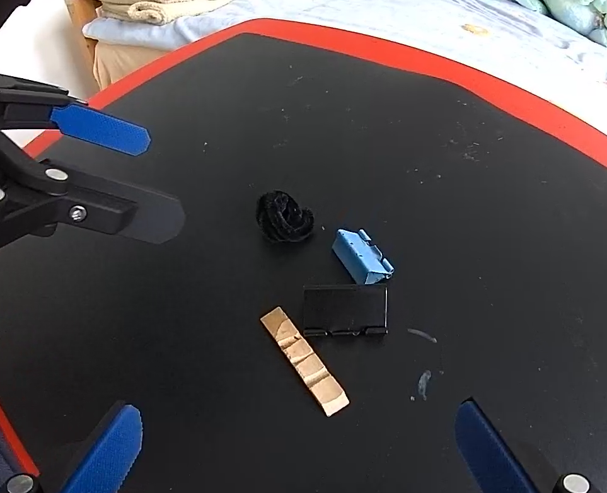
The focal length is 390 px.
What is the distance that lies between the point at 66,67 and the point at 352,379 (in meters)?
1.596

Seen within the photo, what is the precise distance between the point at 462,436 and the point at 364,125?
10.01 inches

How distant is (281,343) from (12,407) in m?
0.161

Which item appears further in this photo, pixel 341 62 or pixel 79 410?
pixel 341 62

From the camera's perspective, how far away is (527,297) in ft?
0.638

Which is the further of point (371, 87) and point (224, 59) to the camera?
point (224, 59)

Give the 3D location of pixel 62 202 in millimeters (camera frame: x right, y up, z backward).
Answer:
(-68, 14, -95)

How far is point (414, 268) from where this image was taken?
0.687 feet

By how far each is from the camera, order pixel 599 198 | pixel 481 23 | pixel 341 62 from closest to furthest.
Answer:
pixel 599 198, pixel 341 62, pixel 481 23

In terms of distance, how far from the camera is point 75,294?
20.7 cm

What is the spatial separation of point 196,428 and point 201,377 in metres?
0.025

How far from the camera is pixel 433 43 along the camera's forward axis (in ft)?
1.938

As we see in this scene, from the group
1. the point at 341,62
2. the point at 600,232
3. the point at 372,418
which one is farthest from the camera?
the point at 341,62

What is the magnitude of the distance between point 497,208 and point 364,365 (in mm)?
146

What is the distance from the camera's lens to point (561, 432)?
5.66 inches

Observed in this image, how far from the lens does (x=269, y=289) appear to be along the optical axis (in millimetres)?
204

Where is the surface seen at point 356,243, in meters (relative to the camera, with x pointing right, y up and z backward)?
(0.028, 0.002, -0.208)

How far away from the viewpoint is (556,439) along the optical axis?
5.58 inches

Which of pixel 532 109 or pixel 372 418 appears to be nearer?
pixel 372 418

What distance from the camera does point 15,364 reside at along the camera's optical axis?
177 millimetres

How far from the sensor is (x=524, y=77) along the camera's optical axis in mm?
521

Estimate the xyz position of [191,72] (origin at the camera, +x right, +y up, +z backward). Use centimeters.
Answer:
(-12.2, 19.7, -38.9)

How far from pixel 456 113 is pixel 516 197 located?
110mm
